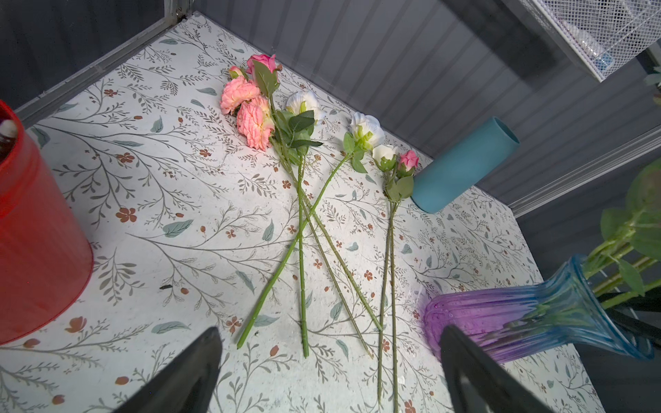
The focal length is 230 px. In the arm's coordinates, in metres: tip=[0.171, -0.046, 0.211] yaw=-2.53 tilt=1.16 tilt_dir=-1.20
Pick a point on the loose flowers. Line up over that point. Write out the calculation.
Loose flowers: at (302, 217)
Going straight down, the gripper lands at: (235, 372)
Error right in the picture ≈ 0.052 m
Error up in the picture ≈ 0.181 m
Picture right, in the arm's axes = (cos(yaw), sin(yaw)) = (cos(-2.53), sin(-2.53)) = (-0.819, -0.574)
Picture up, in the arm's axes = (-sin(yaw), cos(yaw)) = (0.574, -0.819)
Move = error right × picture right + error up × picture up = 0.052 × (-0.819, -0.574) + 0.181 × (0.574, -0.819) = (0.061, -0.178) m
Goal = tip + move = (0.171, -0.046) + (0.061, -0.178) = (0.232, -0.224) m
Distance to move = √(0.061² + (-0.178)²) = 0.188 m
Lined up before the move (within 0.02 m)? 0.188 ≥ 0.02, so no
